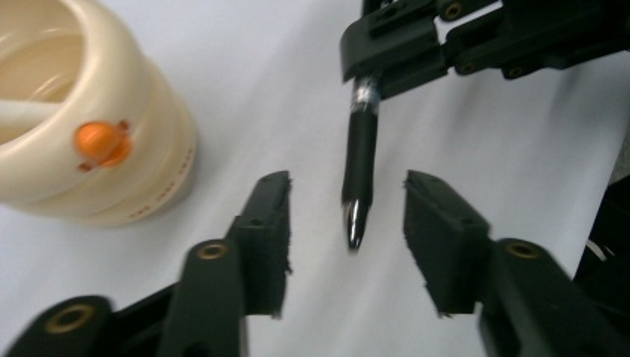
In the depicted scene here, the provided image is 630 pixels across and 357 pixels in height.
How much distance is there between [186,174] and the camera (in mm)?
202

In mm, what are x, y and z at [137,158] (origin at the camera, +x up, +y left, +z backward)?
(10, 87, -156)

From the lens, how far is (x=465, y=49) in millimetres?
139

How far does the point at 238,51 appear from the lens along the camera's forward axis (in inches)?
9.74

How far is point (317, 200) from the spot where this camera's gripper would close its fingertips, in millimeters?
99

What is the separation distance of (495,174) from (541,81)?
87 millimetres

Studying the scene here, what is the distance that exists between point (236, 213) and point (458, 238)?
0.528 ft

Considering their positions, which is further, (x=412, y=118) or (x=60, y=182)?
(x=412, y=118)

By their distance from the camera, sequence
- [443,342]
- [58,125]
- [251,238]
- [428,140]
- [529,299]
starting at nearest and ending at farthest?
[529,299] < [251,238] < [58,125] < [443,342] < [428,140]

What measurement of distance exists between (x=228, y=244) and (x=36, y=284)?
20.1 cm

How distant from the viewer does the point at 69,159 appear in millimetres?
125

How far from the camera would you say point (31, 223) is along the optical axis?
207 mm

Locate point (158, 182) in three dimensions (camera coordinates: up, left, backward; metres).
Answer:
(-0.002, 0.090, -0.183)

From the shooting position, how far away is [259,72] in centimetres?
24.1

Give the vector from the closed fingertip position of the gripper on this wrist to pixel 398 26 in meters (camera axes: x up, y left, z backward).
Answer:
(0.070, -0.024, -0.017)

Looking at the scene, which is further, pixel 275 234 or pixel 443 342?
pixel 443 342

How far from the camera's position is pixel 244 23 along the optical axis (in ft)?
0.838

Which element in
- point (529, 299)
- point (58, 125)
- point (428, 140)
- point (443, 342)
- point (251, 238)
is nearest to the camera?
point (529, 299)

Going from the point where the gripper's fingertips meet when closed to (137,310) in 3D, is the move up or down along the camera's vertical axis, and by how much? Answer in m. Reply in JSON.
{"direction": "down", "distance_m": 0.020}

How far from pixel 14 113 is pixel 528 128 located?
0.997 ft

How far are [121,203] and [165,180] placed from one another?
2.6 centimetres

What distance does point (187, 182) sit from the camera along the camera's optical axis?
216 mm

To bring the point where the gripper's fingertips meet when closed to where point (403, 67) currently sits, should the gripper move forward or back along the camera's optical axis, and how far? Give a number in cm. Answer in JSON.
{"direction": "forward", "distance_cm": 2.7}

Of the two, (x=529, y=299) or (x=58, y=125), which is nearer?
(x=529, y=299)

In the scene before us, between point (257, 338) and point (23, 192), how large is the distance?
0.135 meters

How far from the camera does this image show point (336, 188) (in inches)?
8.45

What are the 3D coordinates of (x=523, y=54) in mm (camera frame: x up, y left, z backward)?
(52, -86, -132)
